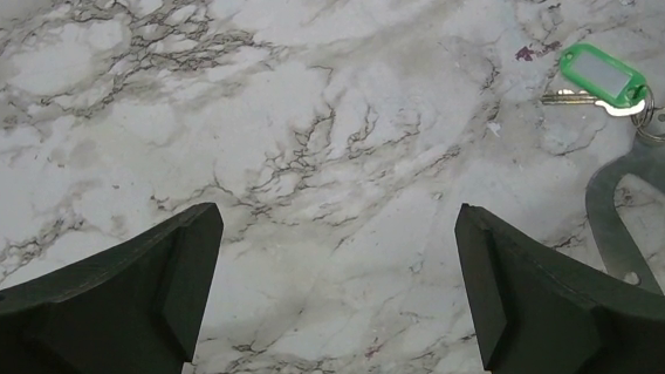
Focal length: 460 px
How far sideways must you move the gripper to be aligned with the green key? Approximately 145 mm to the right.
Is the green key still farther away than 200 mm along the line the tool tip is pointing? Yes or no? No.
